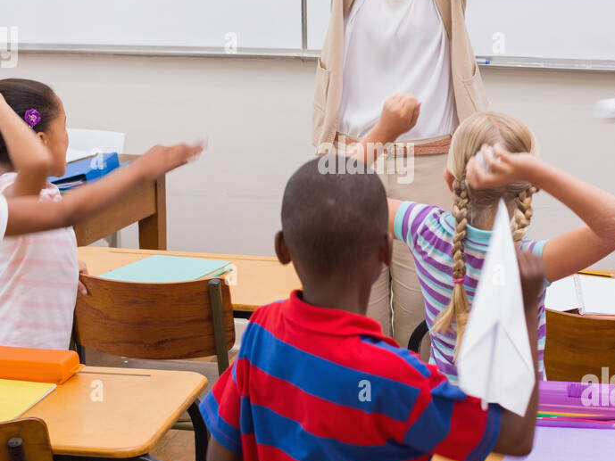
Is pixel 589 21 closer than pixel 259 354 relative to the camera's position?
No

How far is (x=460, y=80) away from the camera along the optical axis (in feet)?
9.16

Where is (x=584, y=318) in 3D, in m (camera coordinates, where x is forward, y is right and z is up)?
(2.15, 0.54, -0.17)

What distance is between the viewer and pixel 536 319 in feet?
4.34

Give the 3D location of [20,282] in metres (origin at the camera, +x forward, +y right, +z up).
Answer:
(2.32, -0.58, -0.10)

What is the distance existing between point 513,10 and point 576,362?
201cm

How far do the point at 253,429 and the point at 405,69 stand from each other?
5.42 ft

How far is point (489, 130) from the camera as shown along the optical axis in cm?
180

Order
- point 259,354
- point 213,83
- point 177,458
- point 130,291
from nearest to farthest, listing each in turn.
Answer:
point 259,354 < point 130,291 < point 177,458 < point 213,83

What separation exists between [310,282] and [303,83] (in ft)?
9.62

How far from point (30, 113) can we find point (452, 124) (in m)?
1.05

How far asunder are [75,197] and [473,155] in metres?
0.64

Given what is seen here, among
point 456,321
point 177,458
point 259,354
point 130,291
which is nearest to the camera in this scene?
point 259,354

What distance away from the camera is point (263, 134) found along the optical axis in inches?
168

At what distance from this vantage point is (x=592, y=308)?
249 cm

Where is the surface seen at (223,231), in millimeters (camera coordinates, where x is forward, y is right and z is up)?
(4419, -328, -3)

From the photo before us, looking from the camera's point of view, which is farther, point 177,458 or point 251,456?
point 177,458

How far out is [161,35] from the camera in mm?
4322

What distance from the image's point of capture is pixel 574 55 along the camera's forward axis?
12.7ft

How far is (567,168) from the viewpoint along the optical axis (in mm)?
4006

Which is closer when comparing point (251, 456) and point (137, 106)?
point (251, 456)

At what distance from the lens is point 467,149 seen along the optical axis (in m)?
1.83

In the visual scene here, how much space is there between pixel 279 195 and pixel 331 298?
296 centimetres
